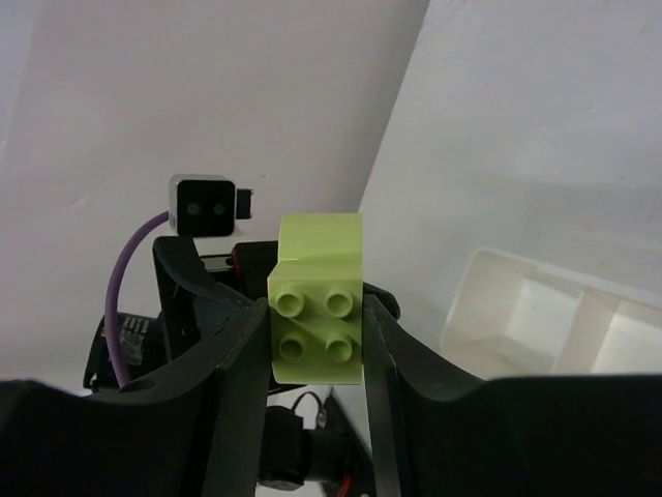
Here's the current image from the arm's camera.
the depth move for the yellow-green lego at (316, 280) to reach the white three-compartment tray at (524, 316), relative to the camera, is farther
If the robot picked up the white three-compartment tray at (524, 316), it would carry it to the yellow-green lego at (316, 280) by moving it to the left in the frame.
